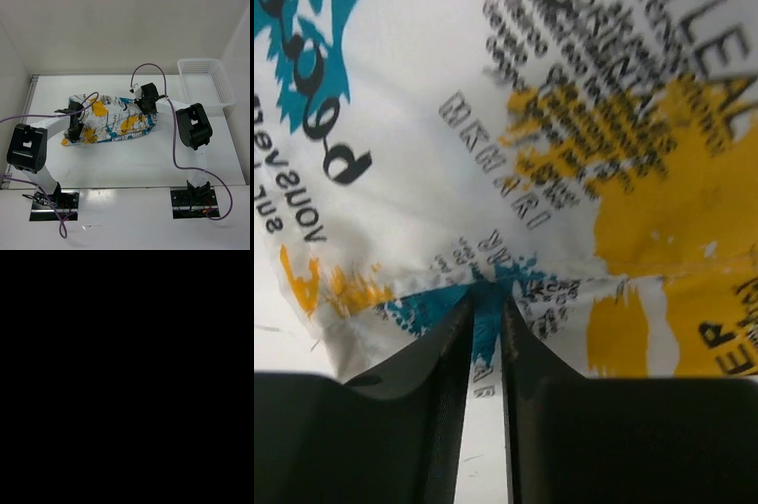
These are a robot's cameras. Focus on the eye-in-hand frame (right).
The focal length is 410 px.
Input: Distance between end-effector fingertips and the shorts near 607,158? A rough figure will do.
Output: 7 centimeters.
